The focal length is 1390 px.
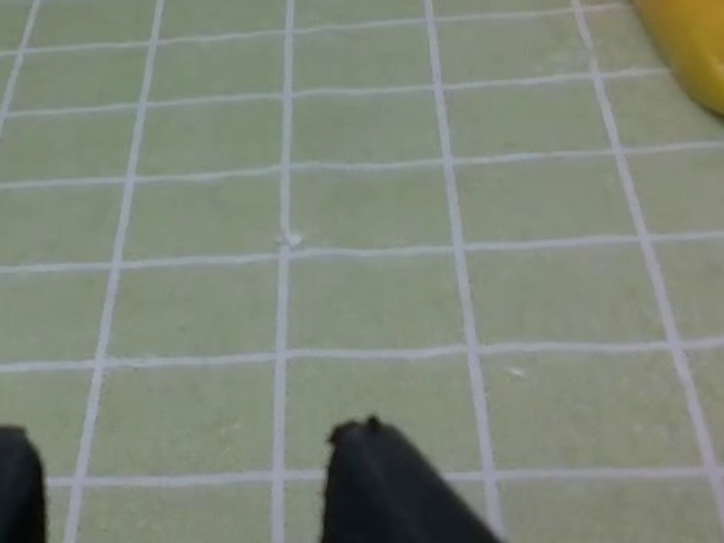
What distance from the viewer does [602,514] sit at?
0.311m

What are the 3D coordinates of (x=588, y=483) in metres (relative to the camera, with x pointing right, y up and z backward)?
(0.048, -0.046, -0.318)

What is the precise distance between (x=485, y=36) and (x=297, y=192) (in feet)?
0.308

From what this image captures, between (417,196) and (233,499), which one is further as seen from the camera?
(417,196)

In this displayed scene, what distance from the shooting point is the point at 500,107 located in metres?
0.424

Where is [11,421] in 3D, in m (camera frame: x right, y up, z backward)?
(-0.086, -0.038, -0.340)

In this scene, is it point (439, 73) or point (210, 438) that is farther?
point (439, 73)

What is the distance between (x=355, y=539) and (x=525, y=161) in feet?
1.008

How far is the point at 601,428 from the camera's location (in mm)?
330

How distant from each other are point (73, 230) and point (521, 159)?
0.422 feet

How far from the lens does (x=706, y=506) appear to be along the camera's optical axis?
313mm

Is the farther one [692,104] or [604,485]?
[692,104]

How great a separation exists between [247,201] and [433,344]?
78mm

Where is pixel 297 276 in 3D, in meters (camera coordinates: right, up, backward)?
(-0.017, -0.002, -0.373)

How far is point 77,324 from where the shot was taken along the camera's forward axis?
0.364 meters

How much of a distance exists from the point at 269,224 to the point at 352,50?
0.289 ft

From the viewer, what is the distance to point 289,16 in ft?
1.542

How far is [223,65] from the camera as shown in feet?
1.479

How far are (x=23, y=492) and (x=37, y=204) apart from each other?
0.314 meters

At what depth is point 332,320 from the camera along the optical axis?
0.360 meters

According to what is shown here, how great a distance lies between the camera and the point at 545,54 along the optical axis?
0.442 m
